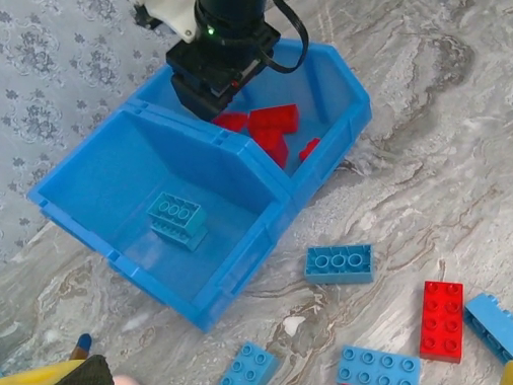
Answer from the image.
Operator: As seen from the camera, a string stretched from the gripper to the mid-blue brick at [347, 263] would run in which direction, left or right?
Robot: right
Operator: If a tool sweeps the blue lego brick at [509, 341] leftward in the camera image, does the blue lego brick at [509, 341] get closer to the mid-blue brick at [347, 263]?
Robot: yes
